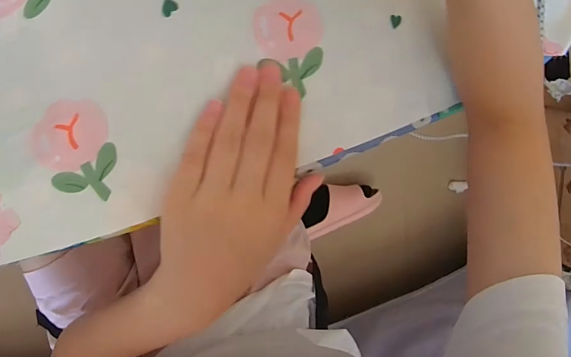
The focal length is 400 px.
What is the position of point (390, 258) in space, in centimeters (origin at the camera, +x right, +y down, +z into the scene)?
(32.4, 24.5, 115.2)

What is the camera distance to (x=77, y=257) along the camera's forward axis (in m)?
0.380

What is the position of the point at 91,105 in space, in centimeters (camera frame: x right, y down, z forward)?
(-10.9, -4.0, 20.1)

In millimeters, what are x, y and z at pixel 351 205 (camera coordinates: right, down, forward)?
(136, 56, 799)

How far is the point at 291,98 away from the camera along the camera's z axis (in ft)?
0.781

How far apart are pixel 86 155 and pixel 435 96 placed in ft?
0.811

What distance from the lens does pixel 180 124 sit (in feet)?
0.741

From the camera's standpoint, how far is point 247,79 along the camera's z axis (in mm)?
227

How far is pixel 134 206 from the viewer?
22.8 cm

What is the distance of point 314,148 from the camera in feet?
0.855

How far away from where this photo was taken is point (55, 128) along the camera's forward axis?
0.645 ft

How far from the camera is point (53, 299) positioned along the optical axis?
1.232ft

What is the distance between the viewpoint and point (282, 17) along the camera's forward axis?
0.228 metres
